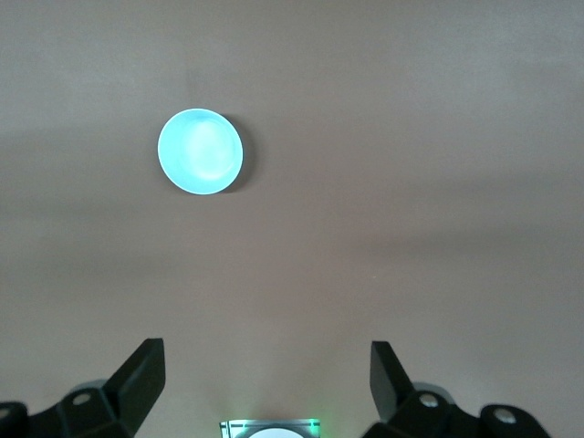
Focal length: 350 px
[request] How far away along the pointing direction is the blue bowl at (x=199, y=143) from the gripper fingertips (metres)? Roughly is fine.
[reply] ~0.39 metres
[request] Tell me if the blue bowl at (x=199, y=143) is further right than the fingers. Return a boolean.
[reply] false
